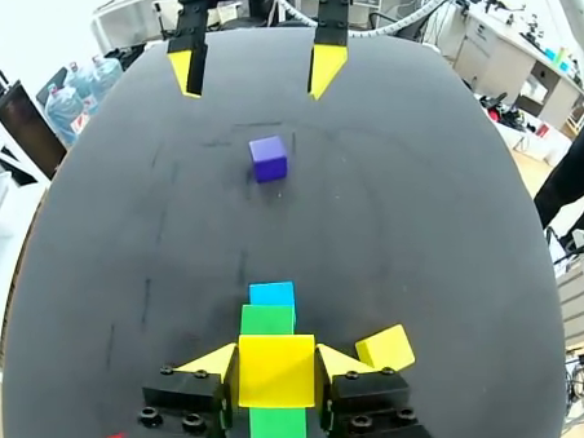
| the green cubes near [266, 318] camera range | 0.145 m |
| the yellow cube near [277, 370] z-depth | 0.097 m |
| the green cubes near [266, 318] → the yellow cube near [277, 370] length | 0.049 m |
